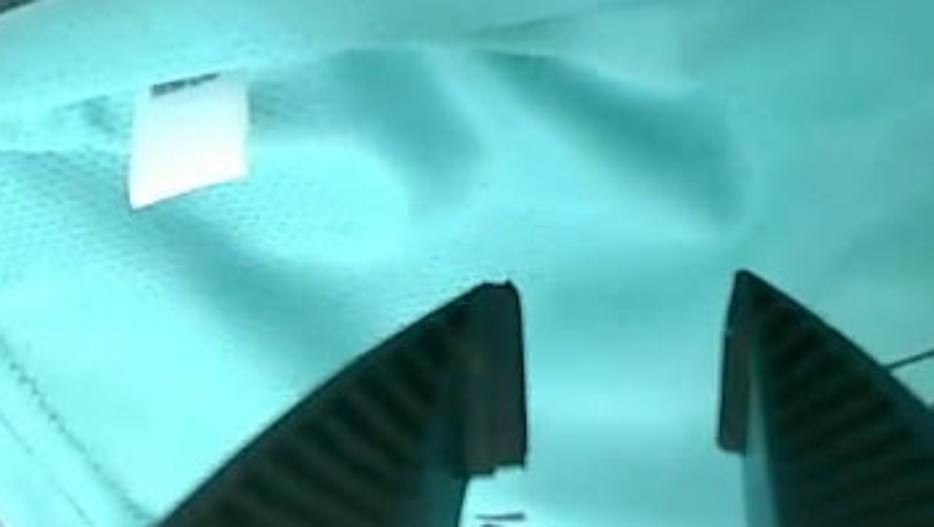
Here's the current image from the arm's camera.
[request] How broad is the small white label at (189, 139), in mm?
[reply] 12
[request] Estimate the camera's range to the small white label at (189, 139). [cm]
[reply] 12.2
